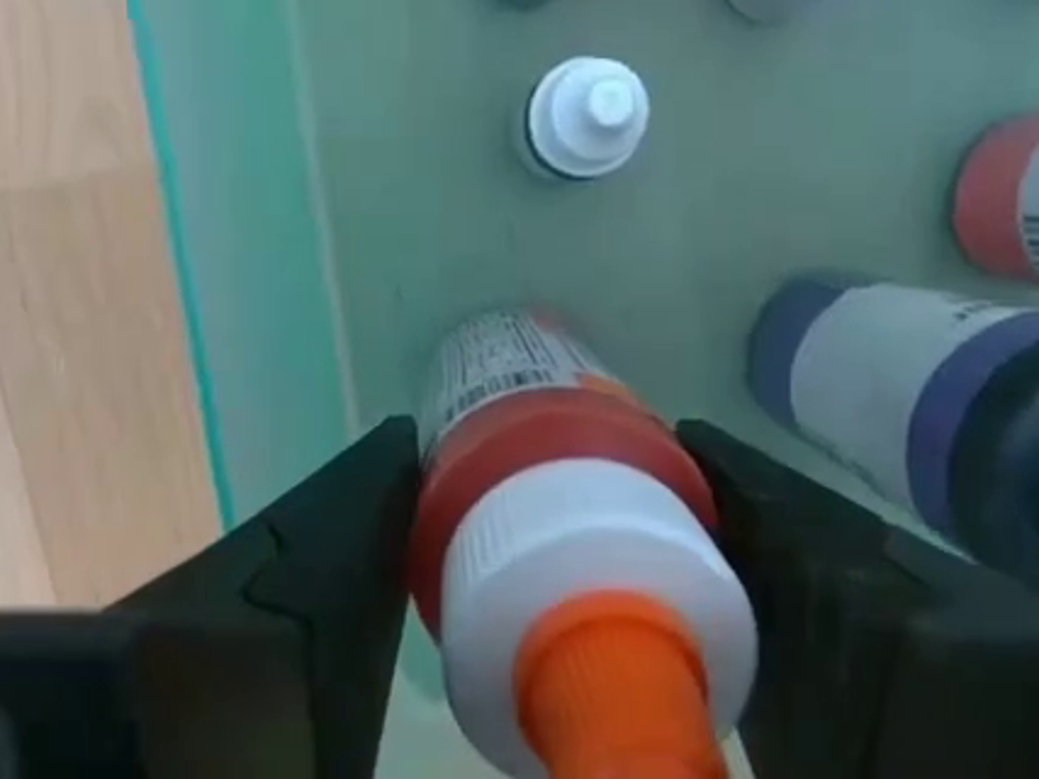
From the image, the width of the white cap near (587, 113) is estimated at 1.7 centimetres.
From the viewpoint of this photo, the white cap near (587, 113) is 11.2 centimetres away.
